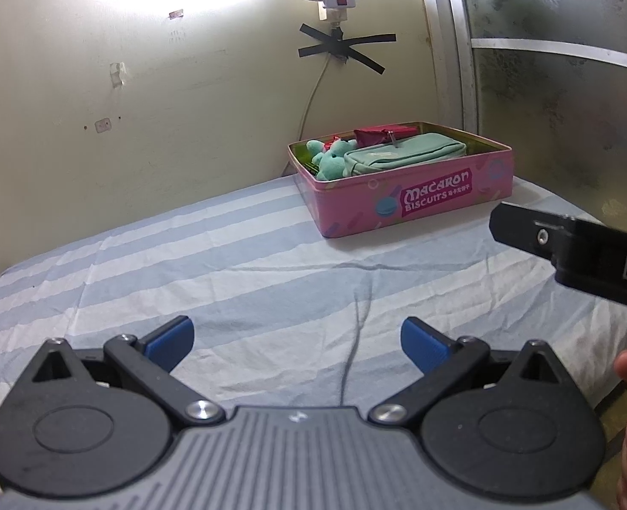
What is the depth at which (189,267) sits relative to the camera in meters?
0.372

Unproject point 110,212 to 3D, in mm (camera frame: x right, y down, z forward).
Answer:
(-421, -87, 556)

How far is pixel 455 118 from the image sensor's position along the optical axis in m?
0.653

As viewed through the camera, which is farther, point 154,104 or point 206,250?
point 154,104

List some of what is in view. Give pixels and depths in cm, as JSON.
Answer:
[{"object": "red pouch", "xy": [383, 135], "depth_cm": 46.0}, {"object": "teal plush toy", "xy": [332, 159], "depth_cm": 46.4}, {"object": "mint pencil pouch", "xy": [406, 156], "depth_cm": 40.6}, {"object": "blue-and-white striped sheet", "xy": [219, 269], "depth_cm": 35.5}]

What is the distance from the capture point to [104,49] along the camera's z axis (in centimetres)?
40.0

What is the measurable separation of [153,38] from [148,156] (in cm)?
23.5

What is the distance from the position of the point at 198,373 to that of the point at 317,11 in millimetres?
642

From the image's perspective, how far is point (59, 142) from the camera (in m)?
0.447

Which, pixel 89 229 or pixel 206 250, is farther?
pixel 89 229

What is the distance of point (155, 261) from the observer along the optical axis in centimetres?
40.1

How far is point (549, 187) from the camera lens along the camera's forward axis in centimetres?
49.5

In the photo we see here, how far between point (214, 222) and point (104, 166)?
0.287m

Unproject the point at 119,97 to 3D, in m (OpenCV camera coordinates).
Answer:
(-0.361, -0.296, 0.458)

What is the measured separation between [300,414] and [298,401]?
153mm

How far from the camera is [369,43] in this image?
1.814ft

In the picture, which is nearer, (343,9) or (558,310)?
(558,310)

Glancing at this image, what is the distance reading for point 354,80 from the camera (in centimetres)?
58.6
